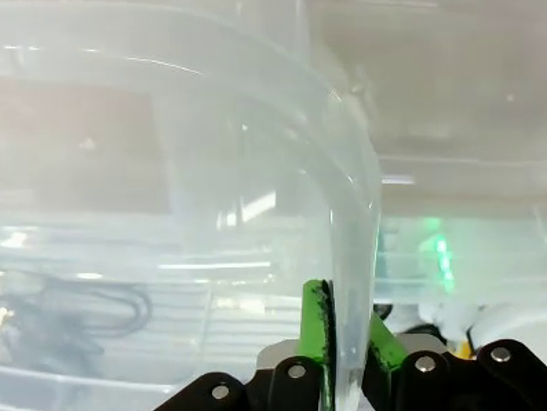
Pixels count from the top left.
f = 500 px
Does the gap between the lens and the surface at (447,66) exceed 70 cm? No.
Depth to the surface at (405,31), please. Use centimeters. About 30.0 cm.
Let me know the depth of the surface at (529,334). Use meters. About 0.418 m.
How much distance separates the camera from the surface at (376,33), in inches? About 11.9 in.
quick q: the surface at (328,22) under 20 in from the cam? Yes.
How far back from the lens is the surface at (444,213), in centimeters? About 39.2 cm.
